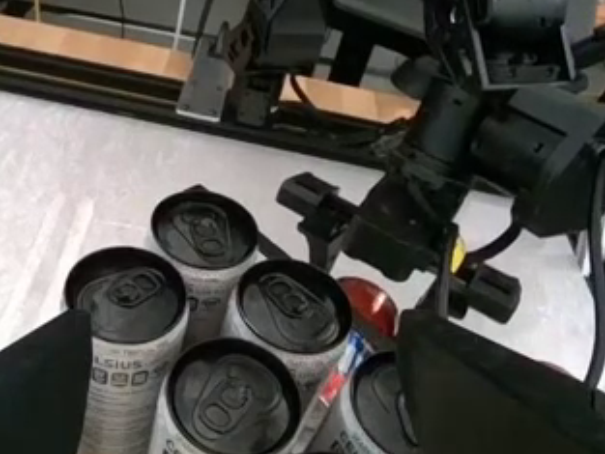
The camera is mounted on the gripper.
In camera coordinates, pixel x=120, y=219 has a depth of 57 cm.
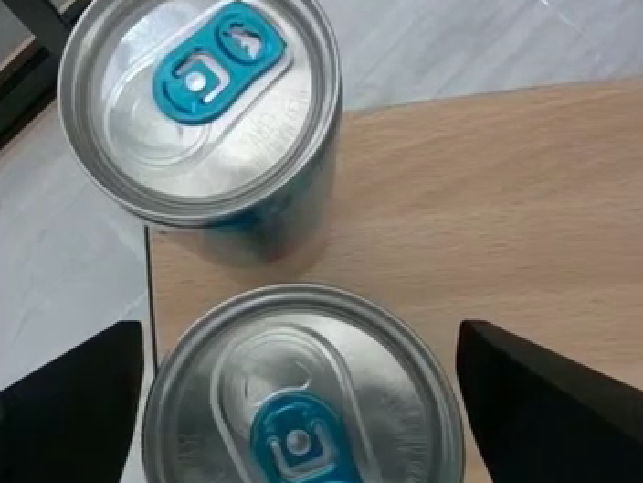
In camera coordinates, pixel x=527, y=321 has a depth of 23 cm.
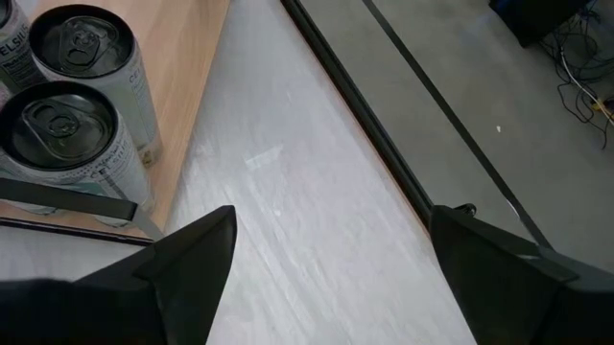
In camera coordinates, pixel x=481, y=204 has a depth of 159 cm.
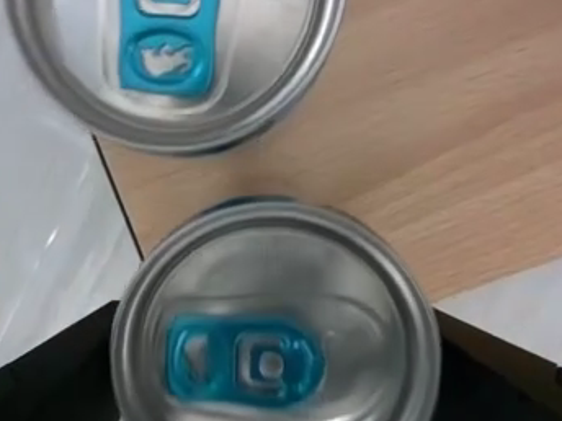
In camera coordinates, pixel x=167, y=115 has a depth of 8 cm.
